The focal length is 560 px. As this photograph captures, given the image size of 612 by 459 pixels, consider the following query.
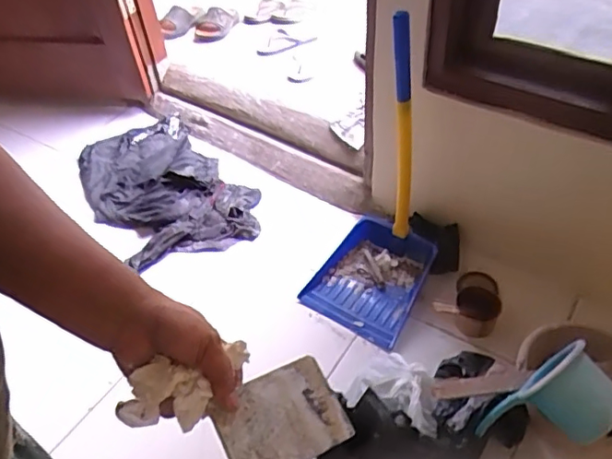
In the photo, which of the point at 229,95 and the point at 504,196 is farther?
the point at 229,95

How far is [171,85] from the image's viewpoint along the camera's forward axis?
1.752m

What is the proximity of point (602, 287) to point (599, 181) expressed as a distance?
10.21 inches

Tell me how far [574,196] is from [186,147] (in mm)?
1065

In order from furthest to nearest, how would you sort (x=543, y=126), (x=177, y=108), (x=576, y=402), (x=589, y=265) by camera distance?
(x=177, y=108) → (x=589, y=265) → (x=543, y=126) → (x=576, y=402)

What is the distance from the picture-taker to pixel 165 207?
149.3cm

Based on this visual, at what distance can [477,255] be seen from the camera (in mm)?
1280

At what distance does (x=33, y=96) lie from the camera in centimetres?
188.5

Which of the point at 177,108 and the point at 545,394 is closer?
the point at 545,394

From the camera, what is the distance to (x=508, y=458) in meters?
1.102

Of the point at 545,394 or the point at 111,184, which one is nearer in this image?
the point at 545,394

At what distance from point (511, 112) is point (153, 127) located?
1.088 m

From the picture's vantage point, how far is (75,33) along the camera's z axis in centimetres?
164.7

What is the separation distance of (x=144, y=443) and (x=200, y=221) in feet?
1.825

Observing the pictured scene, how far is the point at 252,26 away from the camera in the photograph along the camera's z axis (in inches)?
73.52

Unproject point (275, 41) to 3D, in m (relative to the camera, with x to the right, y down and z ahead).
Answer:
(-0.101, -0.615, 1.832)

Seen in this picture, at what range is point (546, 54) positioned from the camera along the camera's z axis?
1.085 m

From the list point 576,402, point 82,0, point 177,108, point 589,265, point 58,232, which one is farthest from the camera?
point 177,108

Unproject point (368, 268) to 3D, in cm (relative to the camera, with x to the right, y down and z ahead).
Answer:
(14.9, 9.4, 134.9)

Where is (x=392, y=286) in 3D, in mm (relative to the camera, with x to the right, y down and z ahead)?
(202, 133, 1314)

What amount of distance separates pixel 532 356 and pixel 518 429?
13.4 cm

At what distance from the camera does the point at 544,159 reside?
1216mm

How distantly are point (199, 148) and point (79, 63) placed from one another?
0.503m
